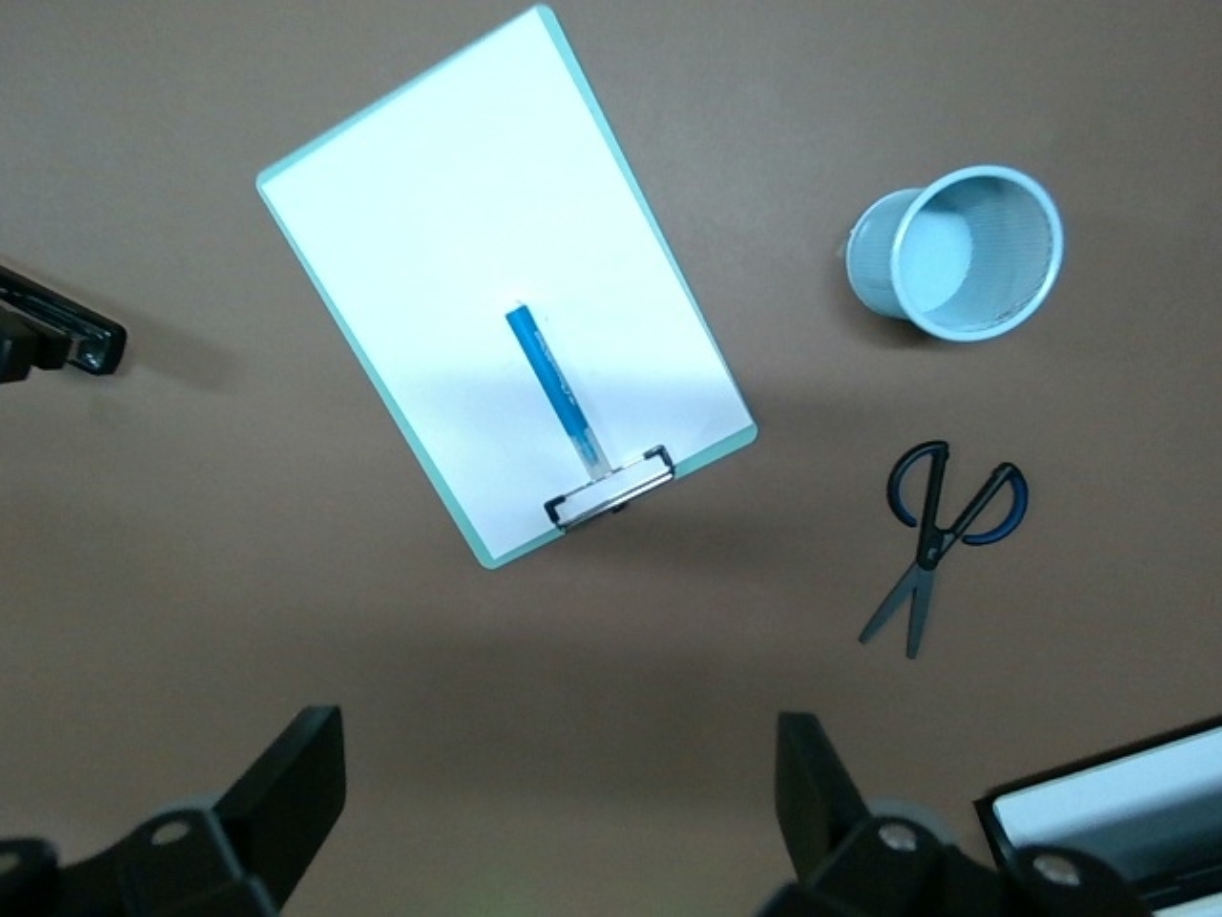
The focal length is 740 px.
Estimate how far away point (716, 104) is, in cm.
46.5
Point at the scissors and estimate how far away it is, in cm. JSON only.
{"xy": [936, 539], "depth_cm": 52.1}
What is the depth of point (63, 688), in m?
0.581
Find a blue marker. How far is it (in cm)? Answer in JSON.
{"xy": [520, 319], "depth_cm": 48.7}
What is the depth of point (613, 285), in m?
0.492
